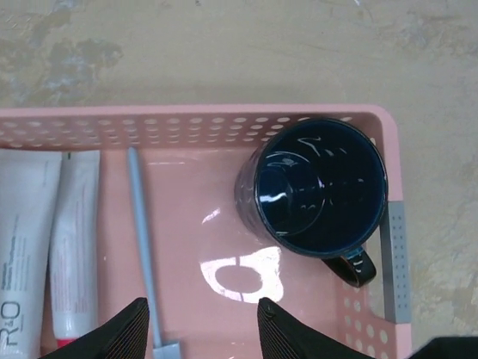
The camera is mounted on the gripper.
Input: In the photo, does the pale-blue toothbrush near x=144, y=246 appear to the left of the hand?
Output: yes
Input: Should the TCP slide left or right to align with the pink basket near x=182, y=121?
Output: left
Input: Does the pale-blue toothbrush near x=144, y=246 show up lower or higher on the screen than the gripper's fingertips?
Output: higher
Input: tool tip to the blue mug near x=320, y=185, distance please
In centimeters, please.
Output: 19.3
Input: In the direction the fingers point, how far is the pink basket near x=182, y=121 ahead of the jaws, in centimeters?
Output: 14.3
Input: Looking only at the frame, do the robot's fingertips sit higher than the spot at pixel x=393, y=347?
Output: yes
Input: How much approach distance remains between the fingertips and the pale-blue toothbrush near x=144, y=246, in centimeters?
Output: 11.7
